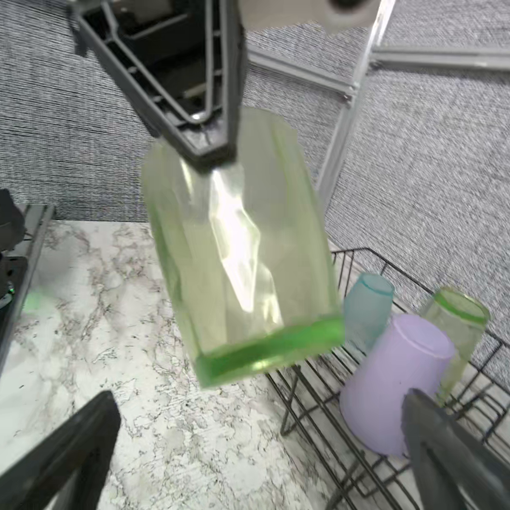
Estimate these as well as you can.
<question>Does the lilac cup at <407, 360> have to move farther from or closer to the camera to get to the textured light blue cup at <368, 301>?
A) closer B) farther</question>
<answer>B) farther</answer>
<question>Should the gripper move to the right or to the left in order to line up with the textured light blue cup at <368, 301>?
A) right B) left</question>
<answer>A) right</answer>
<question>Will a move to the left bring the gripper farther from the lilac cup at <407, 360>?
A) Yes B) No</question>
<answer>A) Yes</answer>
